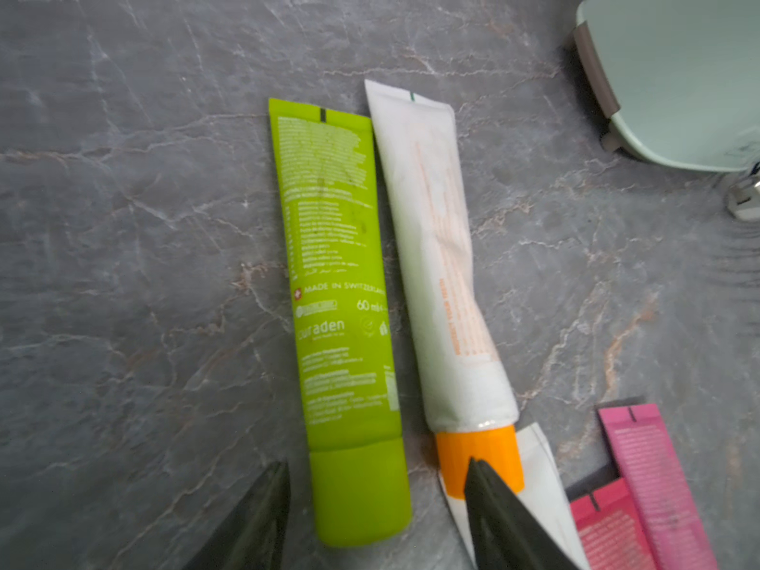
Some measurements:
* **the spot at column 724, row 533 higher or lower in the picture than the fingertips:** lower
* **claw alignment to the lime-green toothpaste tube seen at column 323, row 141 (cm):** 2.1 to the left and 8.0 up
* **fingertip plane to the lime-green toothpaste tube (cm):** 7.6
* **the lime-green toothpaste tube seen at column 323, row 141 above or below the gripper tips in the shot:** above
